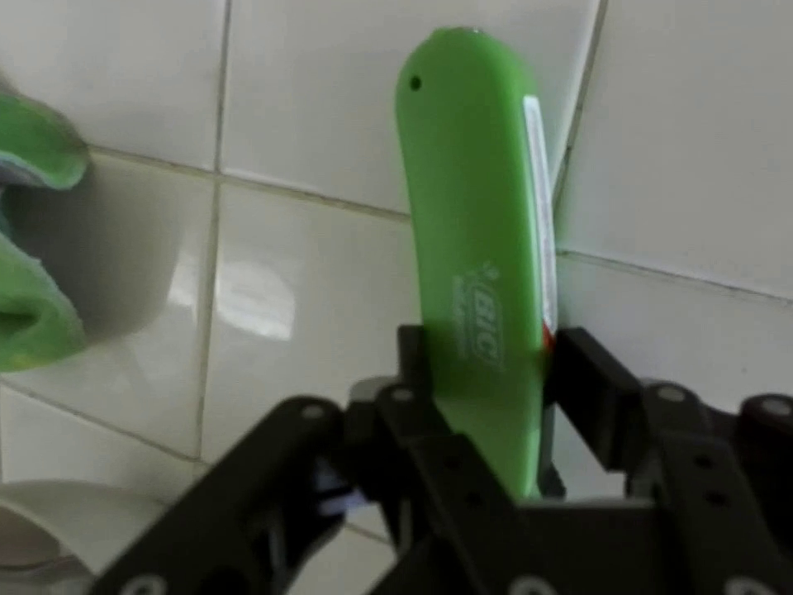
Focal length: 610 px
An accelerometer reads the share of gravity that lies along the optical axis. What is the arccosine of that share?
25 deg
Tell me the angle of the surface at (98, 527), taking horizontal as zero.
69 deg
